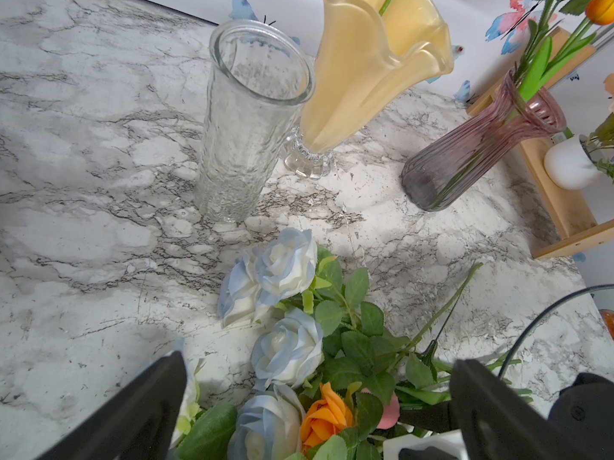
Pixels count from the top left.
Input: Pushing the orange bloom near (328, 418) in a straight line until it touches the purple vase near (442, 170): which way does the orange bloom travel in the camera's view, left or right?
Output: right
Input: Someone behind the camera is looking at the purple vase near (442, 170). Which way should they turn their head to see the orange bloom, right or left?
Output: left
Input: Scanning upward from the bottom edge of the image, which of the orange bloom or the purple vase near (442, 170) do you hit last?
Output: the purple vase
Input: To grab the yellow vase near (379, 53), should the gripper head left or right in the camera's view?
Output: right
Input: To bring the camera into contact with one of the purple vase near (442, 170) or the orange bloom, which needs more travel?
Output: the purple vase
